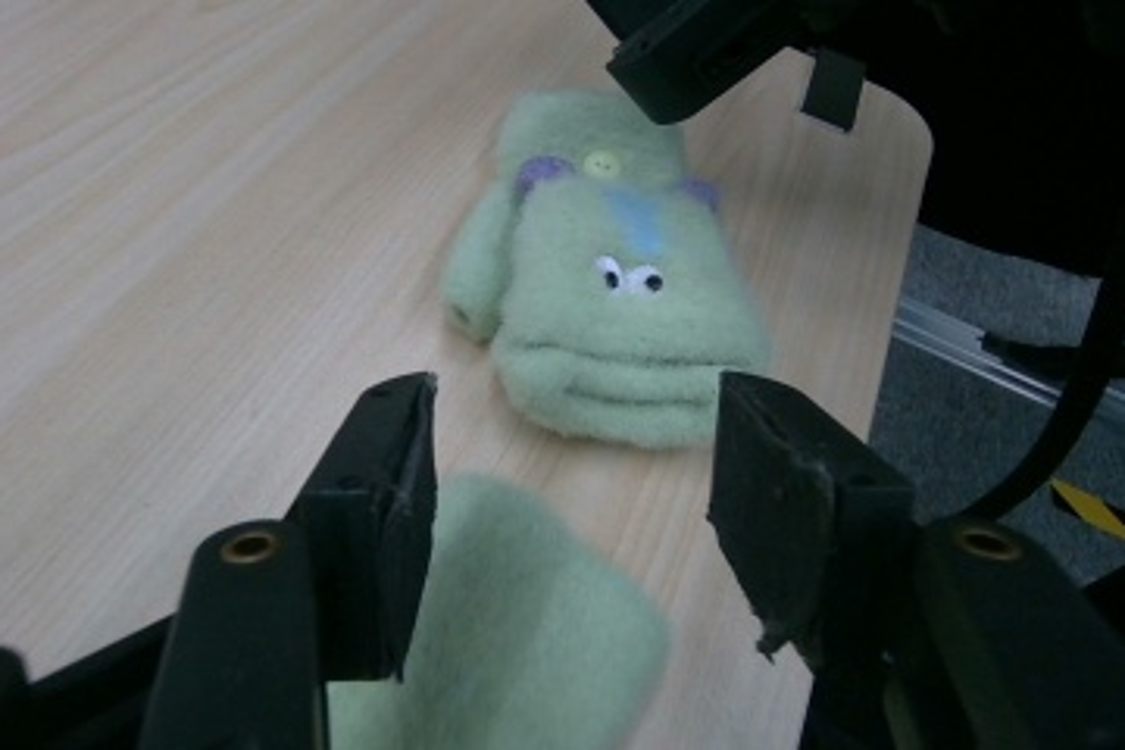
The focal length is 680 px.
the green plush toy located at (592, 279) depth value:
6.6 in
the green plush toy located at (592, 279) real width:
3.5 in
